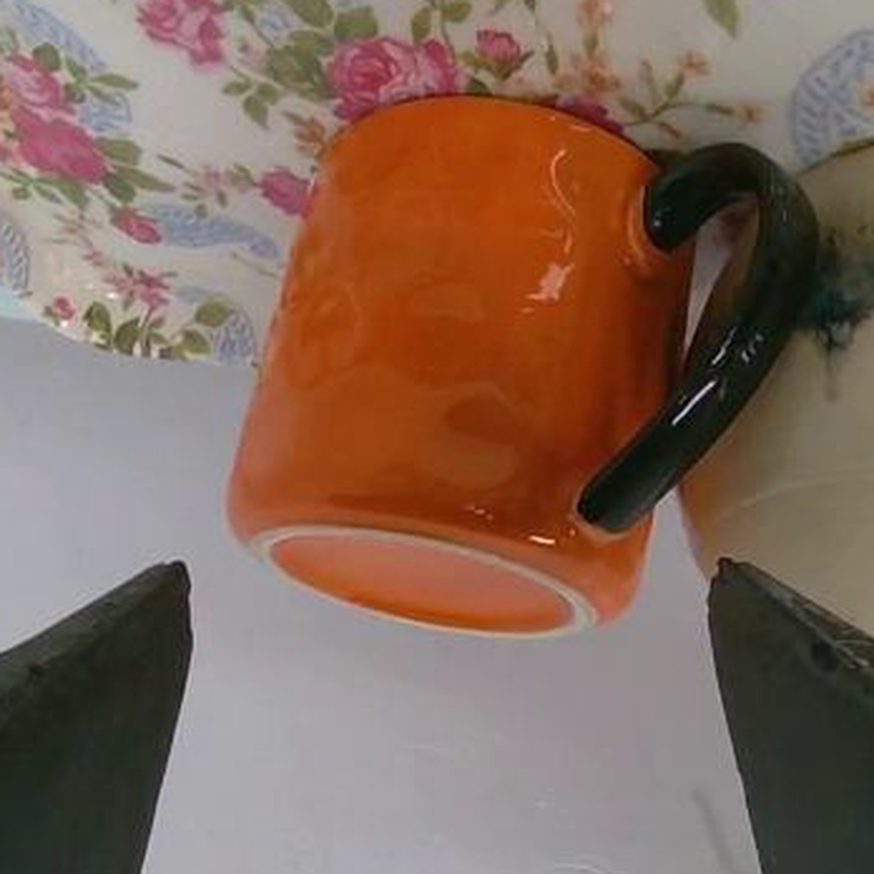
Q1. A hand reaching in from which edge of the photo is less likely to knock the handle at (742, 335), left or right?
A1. left

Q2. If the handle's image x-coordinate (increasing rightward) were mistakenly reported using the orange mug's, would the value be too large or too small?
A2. too small

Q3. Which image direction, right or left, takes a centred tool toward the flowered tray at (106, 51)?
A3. left

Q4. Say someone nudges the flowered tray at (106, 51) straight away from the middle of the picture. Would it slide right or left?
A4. left

